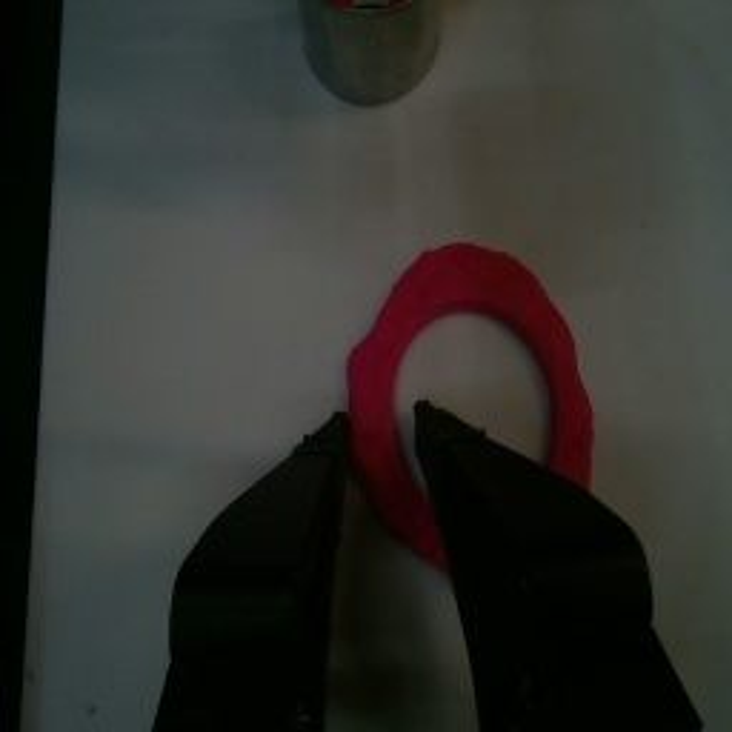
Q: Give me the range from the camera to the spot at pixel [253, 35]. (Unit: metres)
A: 0.163 m.
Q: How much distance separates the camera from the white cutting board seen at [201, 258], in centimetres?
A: 15.0 cm.
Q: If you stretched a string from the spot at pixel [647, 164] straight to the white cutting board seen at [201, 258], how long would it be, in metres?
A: 0.157 m.
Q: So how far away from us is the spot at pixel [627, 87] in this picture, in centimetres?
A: 16.1 cm.
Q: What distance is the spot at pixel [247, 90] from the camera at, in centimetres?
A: 16.0 cm.
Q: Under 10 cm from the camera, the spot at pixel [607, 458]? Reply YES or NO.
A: NO.
